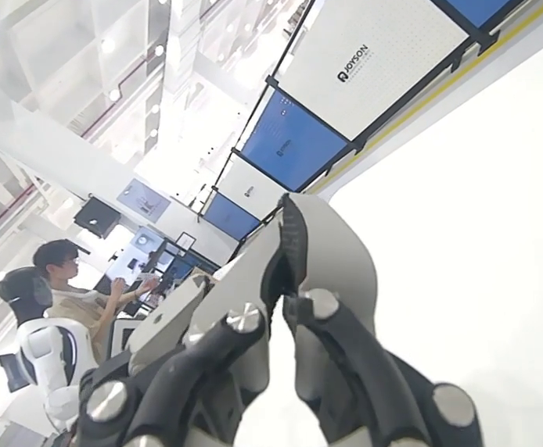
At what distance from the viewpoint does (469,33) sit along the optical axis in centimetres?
213.4

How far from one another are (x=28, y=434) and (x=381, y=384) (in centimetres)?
619.1

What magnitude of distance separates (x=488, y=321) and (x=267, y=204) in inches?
173.54

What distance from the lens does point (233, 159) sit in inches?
168.47

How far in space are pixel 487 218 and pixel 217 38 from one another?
22.263 ft

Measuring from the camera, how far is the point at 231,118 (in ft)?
20.585

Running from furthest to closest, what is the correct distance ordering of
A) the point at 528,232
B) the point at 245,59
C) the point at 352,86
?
the point at 245,59 > the point at 352,86 > the point at 528,232

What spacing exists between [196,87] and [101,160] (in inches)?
96.72

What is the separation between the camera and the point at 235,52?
20.495ft

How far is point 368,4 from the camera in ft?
7.451

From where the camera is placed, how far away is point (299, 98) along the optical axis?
3.181 m

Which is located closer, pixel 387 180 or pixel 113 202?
pixel 387 180

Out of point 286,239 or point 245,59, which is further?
point 245,59

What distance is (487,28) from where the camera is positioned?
6.801 feet

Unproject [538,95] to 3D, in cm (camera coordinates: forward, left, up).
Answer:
(33.9, -26.9, 12.8)

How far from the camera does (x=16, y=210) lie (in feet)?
17.227

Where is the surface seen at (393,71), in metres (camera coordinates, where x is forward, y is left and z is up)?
(2.567, -0.919, 1.120)

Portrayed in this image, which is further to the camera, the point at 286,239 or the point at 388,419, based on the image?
the point at 286,239

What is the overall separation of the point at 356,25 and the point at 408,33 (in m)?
0.361

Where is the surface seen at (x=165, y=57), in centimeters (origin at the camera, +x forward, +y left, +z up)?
(620.4, 176.7, 287.1)

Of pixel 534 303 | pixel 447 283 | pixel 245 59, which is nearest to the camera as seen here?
pixel 534 303

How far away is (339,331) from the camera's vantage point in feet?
0.263

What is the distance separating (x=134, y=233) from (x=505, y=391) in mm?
4999
